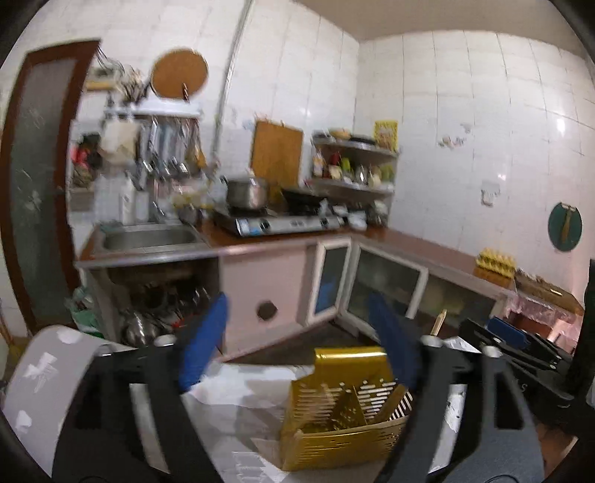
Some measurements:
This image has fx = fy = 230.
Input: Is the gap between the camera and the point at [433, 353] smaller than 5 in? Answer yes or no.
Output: Yes.
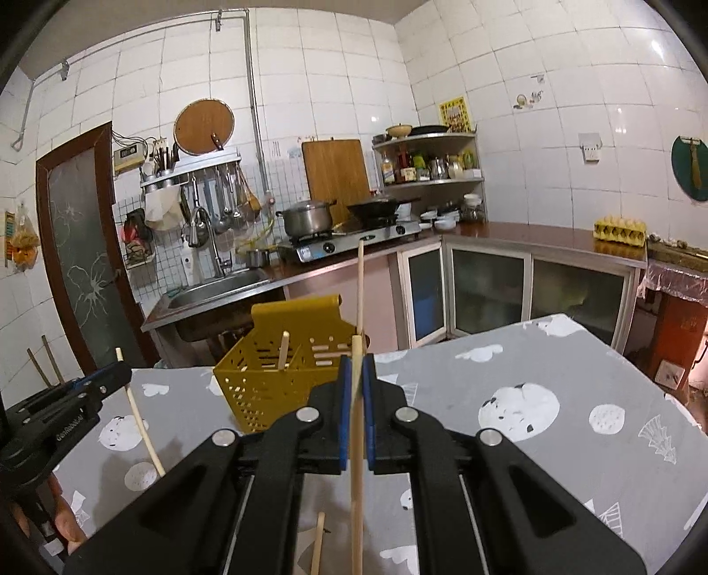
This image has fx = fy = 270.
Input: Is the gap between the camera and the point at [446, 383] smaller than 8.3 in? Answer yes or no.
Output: No.
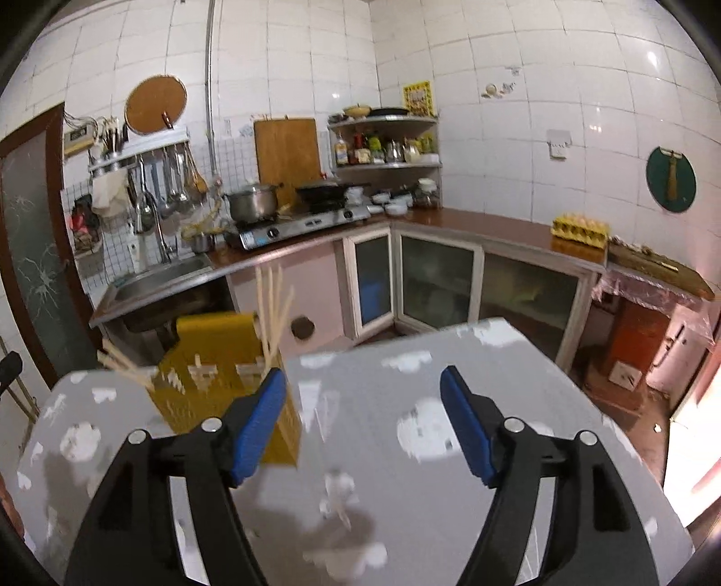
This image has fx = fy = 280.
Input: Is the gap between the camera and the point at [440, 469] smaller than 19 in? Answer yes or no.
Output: Yes.
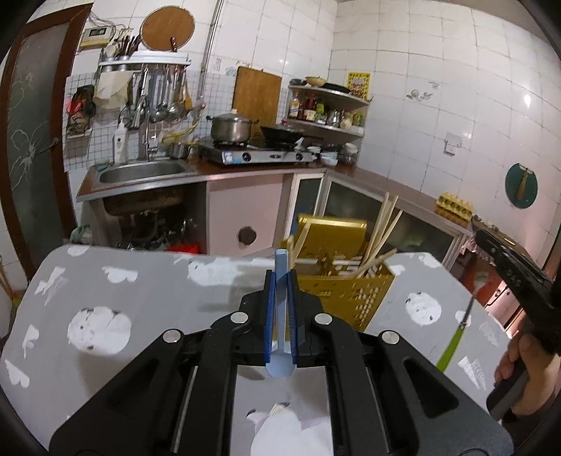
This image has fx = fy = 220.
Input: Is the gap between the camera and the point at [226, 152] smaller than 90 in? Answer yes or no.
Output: Yes.
